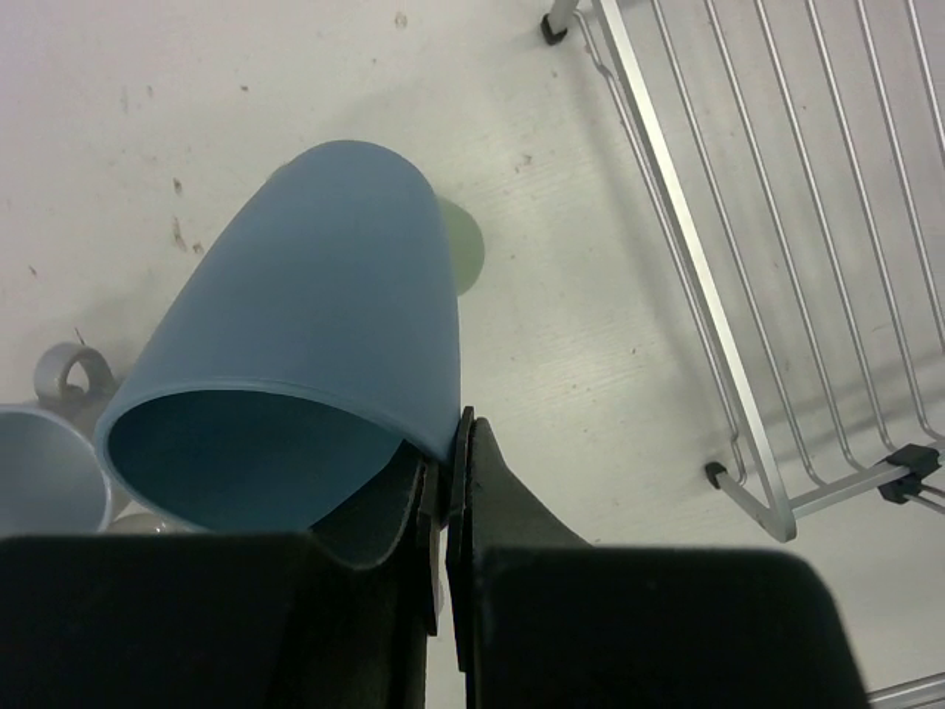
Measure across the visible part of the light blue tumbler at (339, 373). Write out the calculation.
Actual size ≈ 6.7 cm
Edges: (191, 278), (449, 445)
Size in pixels = √((449 - 191)² + (445 - 278)²) = 307 px
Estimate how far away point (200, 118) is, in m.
0.335
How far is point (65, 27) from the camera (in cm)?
32.3
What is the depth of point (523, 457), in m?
0.384
